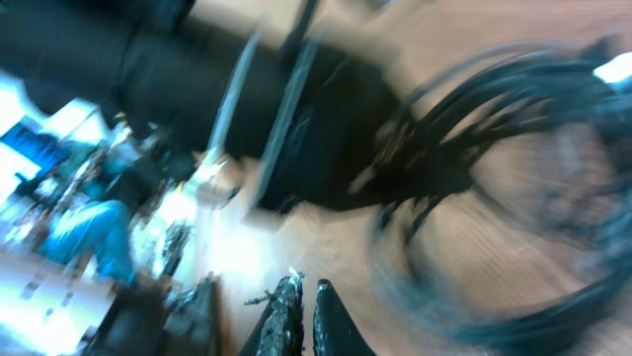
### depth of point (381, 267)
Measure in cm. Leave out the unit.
37.3

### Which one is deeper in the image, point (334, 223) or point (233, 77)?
point (334, 223)

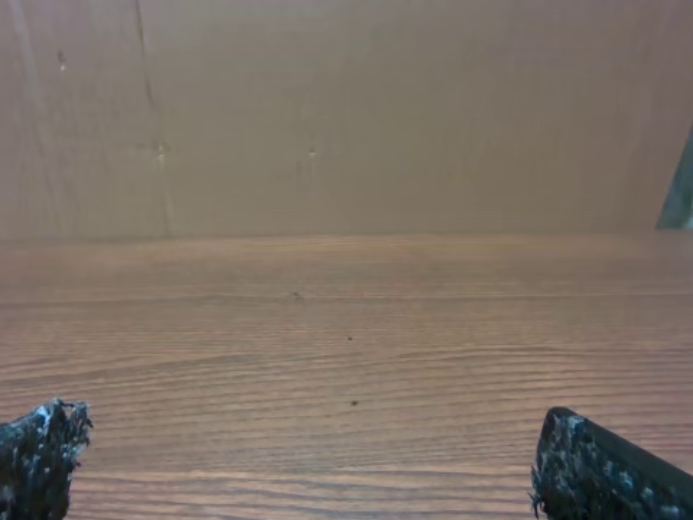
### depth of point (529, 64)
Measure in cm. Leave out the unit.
56.1

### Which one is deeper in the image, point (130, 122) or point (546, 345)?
point (130, 122)

